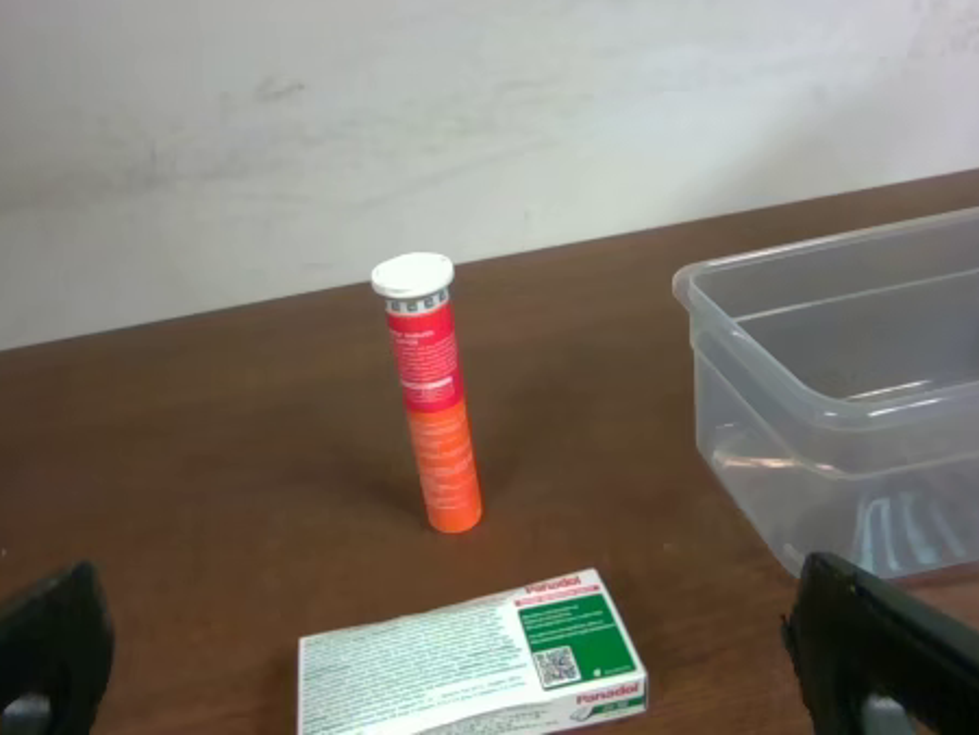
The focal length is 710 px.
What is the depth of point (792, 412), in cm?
24.4
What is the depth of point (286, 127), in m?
0.571
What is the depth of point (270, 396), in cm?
48.6
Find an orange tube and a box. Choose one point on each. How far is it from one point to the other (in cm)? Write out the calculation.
Orange tube: at (414, 277), depth ~ 28.5 cm
Box: at (916, 449), depth ~ 24.3 cm
Difference in the image plane ~ 18.8 cm
Depth difference = 28.5 - 24.3 = 4.2 cm
Distance = sqrt(difference in the image plane**2 + depth difference**2) = sqrt(18.8**2 + 4.2**2) = 19.3 cm
